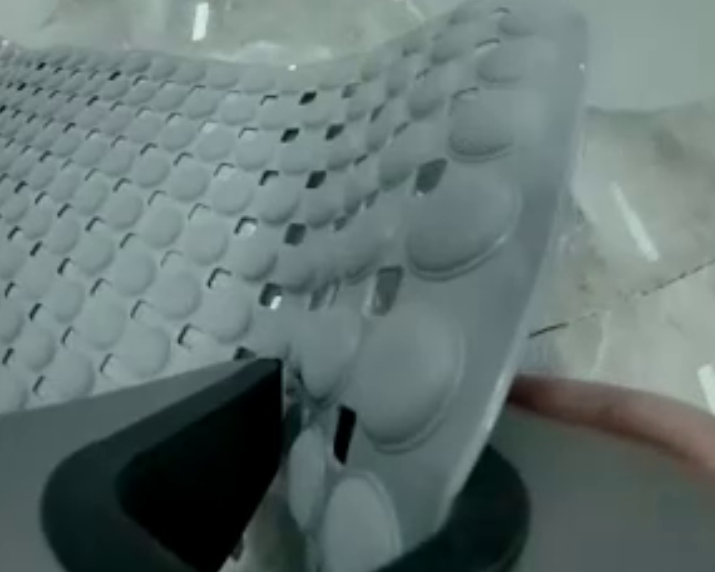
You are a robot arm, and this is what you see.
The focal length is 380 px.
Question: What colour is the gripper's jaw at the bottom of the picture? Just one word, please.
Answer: Black

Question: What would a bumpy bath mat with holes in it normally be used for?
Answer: It is used to stop people slipping on a wet bath or shower floor.

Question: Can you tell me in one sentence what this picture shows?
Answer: A dark gripper is holding the edge of a pale, bumpy mat with rows of small holes, above a shiny marble-like surface.

Question: am i right that point (244, 154) is further from camera than point (114, 349)
Yes or no?
Answer: Yes.

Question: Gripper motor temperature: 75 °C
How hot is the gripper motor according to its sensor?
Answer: The gripper motor's temperature reads 75 °C.

Question: From the camera's point of view, how much farther is point (232, 111) than the mat at (196, 204)?
Answer: 0.036 meters.

